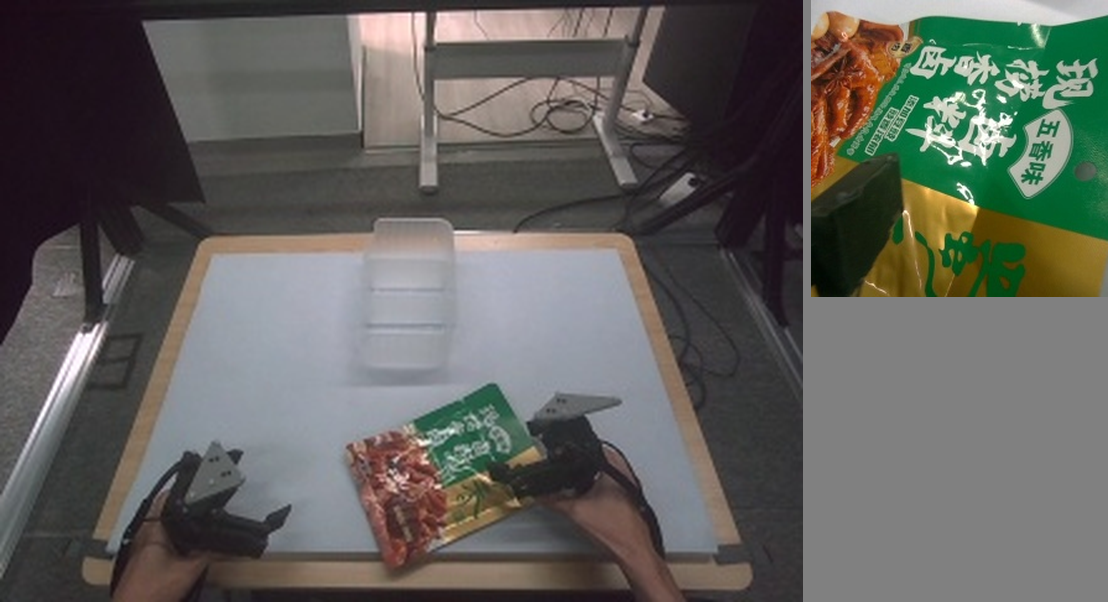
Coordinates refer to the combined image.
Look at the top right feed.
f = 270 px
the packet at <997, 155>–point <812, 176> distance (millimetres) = 96
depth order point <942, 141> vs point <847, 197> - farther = point <942, 141>
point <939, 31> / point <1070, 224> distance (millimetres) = 133
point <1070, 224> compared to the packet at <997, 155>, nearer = point <1070, 224>
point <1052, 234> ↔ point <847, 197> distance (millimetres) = 64
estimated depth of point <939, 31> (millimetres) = 164
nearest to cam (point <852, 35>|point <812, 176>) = point <812, 176>
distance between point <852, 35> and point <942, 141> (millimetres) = 130
